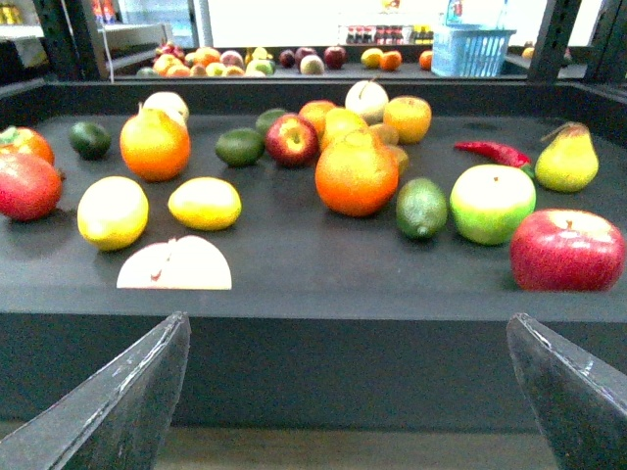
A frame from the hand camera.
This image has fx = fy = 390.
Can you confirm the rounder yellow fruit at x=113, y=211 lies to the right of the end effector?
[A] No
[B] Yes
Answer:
A
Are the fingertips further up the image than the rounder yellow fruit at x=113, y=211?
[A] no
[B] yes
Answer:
A
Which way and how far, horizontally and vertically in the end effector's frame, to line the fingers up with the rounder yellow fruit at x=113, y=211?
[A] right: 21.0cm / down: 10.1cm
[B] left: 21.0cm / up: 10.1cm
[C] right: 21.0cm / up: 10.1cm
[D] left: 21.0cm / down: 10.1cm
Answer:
D
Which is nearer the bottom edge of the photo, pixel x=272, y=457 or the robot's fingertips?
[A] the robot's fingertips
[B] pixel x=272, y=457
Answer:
B
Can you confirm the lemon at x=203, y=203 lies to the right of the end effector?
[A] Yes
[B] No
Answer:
B
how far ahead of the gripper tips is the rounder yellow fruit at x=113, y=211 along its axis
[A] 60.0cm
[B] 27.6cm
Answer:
B
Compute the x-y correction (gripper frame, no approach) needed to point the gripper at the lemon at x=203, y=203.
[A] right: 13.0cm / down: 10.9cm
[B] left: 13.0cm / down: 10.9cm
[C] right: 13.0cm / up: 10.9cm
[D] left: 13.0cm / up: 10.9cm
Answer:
B
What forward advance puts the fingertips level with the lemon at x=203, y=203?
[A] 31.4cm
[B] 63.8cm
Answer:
A
